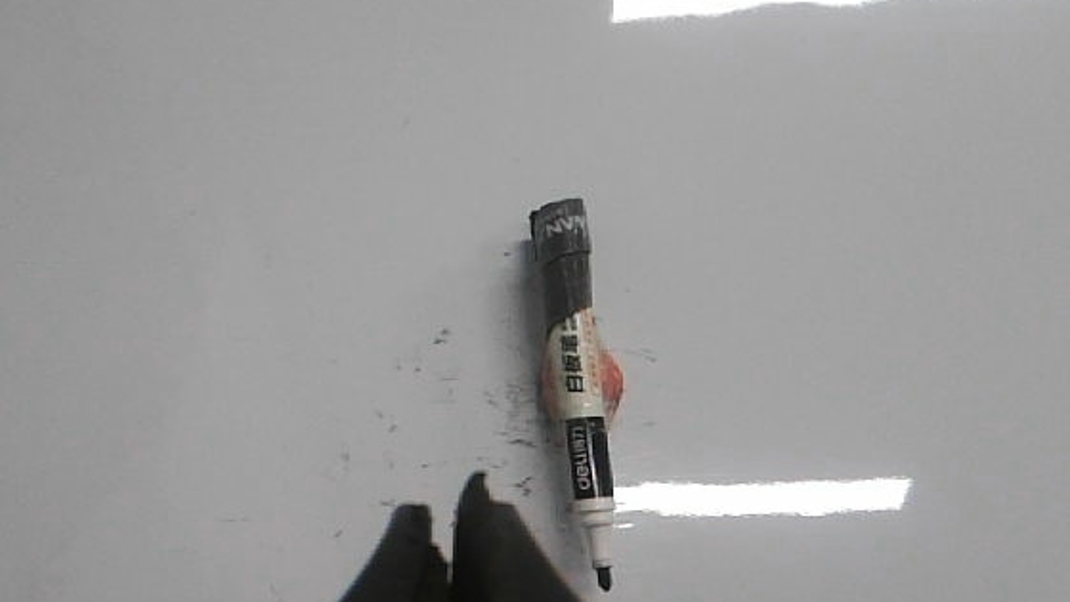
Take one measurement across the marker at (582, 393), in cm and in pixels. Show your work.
Physical span: about 13.5 cm
Edges: (559, 202), (607, 589)
Span in the image = sqrt((607 - 559)^2 + (589 - 202)^2) = 390 px
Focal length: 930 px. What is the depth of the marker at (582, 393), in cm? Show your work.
Distance from the camera = focal length * physical span / span in the image = 930 * 13.5 / 390 = 32.2 cm
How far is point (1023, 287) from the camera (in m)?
0.349
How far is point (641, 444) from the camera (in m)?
0.347
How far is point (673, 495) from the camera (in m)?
0.343
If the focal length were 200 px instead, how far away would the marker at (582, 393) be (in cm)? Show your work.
Distance from the camera = focal length * physical span / span in the image = 200 * 13.5 / 390 = 6.9 cm
